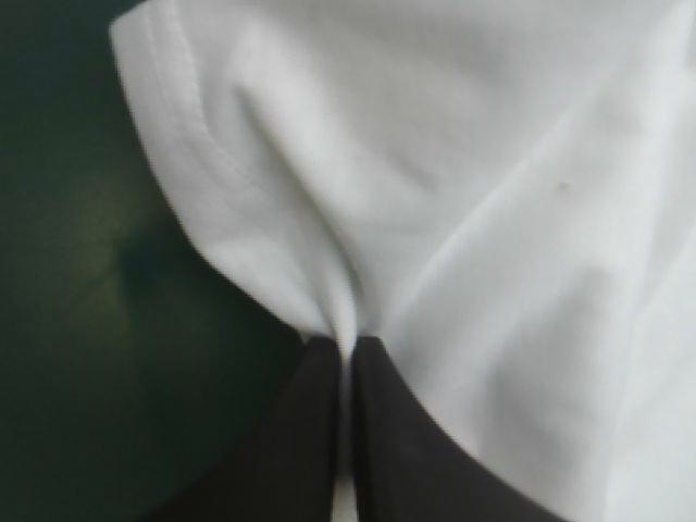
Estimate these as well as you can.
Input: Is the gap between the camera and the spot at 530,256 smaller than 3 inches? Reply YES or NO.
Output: NO
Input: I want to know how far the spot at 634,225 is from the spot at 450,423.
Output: about 2.5 inches
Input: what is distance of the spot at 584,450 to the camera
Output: about 5.0 inches
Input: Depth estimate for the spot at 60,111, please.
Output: about 4.6 inches
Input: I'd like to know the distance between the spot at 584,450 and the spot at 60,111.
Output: about 5.5 inches
